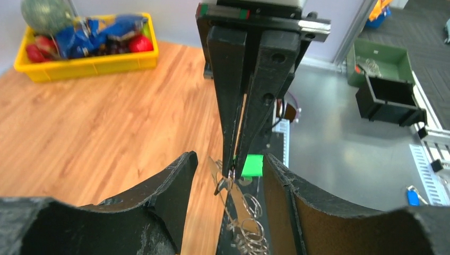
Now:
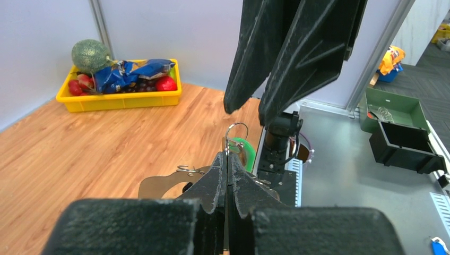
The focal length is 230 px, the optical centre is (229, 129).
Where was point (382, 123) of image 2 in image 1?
[370, 78]
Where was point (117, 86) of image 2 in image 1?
[84, 50]
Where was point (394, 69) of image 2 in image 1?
[382, 13]
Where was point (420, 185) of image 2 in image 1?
[401, 138]
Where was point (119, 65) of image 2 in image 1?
[82, 23]
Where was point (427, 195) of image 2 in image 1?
[407, 147]
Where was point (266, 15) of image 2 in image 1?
moved
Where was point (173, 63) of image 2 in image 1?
[145, 18]
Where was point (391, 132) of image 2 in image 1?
[378, 87]
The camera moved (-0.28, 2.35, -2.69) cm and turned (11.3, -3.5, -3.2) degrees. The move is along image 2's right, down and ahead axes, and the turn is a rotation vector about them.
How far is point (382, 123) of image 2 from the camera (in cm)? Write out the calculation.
Match in image 1: (370, 78)
Lens distortion: small
Without the rotation = (370, 78) rotated by (-11.3, 3.5, 3.2) degrees = (388, 131)
Parallax in y = 131 − 123 = 8 px, too small to triangulate
Depth ≈ 70.1 cm
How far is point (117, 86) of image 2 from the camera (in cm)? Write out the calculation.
Match in image 1: (84, 50)
Lens distortion: small
Without the rotation = (84, 50) rotated by (-11.3, 3.5, 3.2) degrees = (112, 93)
Parallax in y = 93 − 86 = 7 px, too small to triangulate
Depth ≈ 71.2 cm
